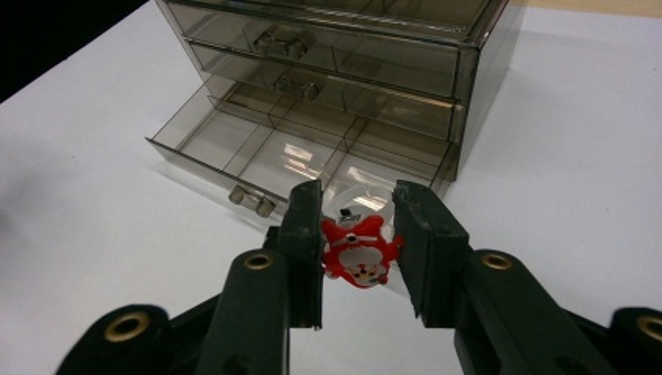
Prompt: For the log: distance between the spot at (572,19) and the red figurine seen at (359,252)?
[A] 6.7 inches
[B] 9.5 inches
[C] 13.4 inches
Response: C

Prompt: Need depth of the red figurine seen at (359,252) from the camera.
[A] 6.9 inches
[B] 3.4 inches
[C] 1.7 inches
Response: B

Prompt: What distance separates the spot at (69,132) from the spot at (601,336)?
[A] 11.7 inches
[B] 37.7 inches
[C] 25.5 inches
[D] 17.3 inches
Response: D

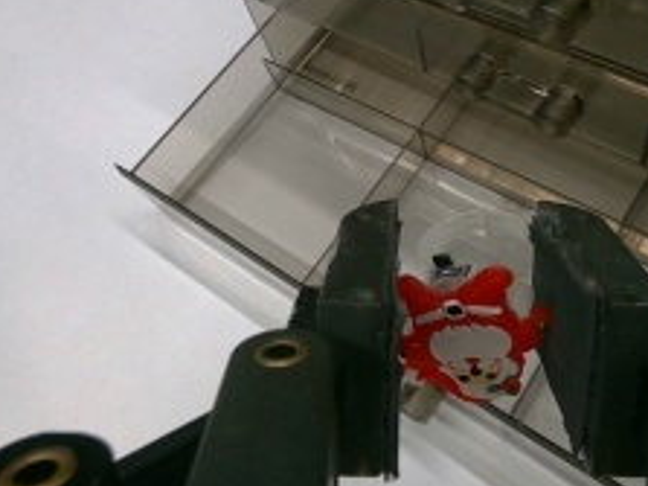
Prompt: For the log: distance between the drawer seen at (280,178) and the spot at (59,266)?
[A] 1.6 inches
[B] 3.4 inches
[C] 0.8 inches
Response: B

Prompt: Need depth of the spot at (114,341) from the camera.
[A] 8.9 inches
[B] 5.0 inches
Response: A

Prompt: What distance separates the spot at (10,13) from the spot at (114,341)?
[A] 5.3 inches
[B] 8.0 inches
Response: B

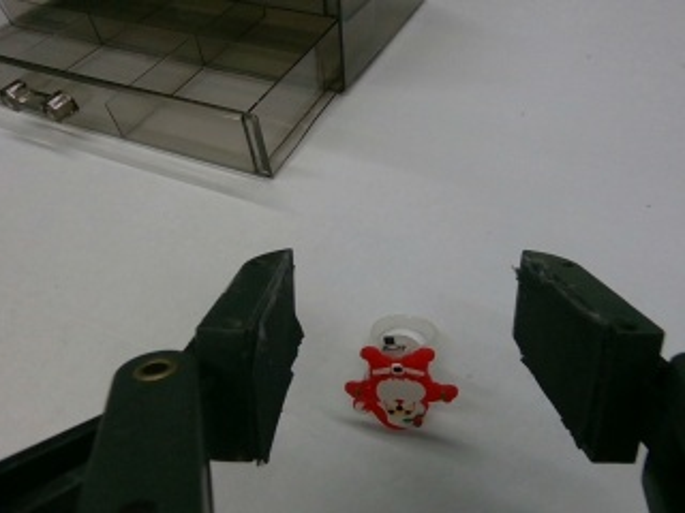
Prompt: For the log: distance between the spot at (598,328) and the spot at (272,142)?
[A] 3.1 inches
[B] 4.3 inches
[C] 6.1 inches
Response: C

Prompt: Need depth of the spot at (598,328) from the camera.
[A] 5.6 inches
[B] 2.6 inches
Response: B

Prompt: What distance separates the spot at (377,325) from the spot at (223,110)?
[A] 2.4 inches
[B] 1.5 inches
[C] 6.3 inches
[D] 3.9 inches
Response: D

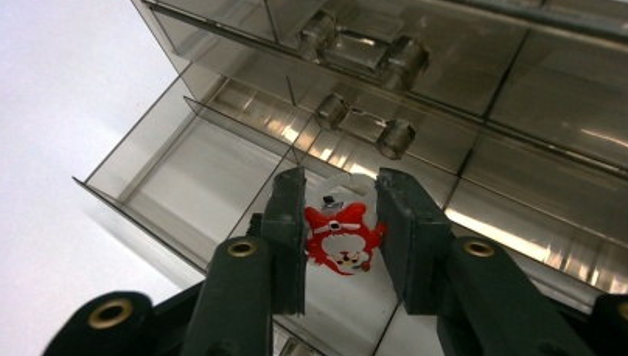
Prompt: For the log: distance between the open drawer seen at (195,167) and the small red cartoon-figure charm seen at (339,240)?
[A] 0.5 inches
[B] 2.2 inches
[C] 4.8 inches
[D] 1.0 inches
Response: C

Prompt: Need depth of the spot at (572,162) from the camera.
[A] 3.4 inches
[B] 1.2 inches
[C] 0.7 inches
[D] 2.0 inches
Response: A

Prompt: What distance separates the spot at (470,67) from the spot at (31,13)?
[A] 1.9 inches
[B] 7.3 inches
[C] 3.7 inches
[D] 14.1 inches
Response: D

